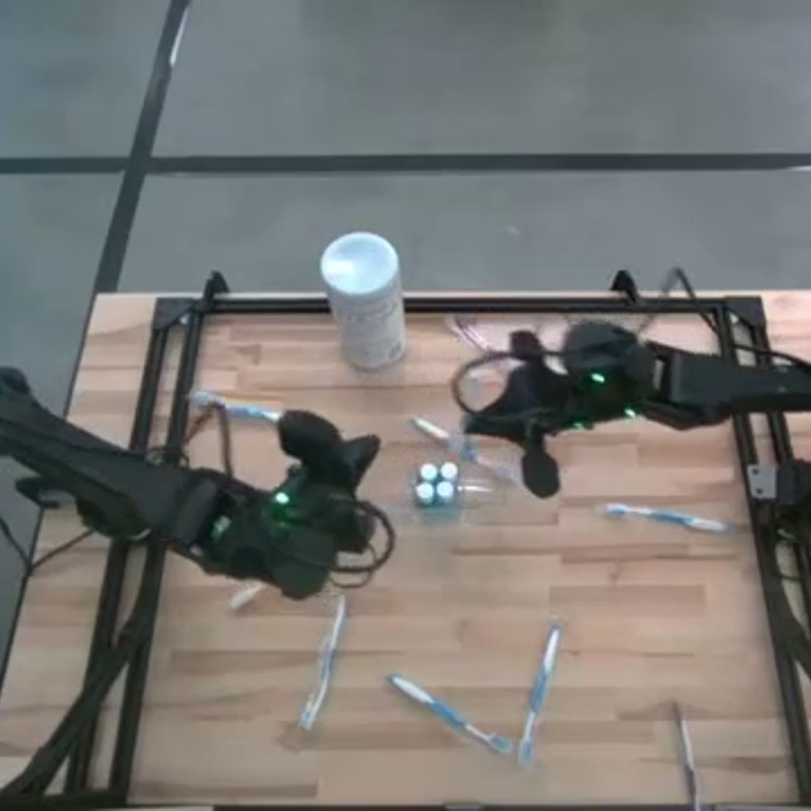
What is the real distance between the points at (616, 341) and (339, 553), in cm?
36.9
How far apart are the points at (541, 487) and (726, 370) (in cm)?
22.4
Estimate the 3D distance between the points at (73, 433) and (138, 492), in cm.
8.1
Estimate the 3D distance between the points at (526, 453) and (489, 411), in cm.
8.3
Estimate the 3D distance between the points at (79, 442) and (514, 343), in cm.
46.2
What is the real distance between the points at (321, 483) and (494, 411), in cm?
22.6
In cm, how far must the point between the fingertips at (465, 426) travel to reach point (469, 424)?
1.1
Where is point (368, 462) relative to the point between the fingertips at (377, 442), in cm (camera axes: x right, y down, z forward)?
-0.9, 2.1, -1.4
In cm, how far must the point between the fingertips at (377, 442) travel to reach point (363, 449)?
3.5
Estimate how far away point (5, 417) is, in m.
0.633
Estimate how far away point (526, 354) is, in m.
0.819
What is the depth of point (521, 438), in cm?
80.0
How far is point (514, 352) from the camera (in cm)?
82.6
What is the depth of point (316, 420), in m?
0.690
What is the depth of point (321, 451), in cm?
68.3
